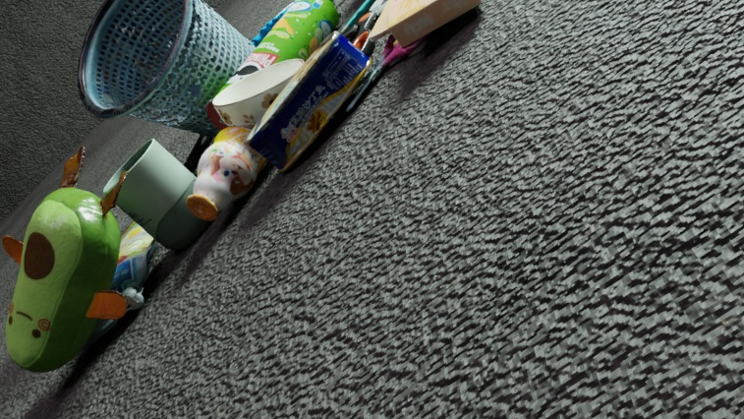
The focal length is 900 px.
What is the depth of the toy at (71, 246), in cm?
94.8
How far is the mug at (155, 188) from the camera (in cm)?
101.7
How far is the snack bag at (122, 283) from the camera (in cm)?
102.7
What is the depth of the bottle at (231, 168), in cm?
95.3
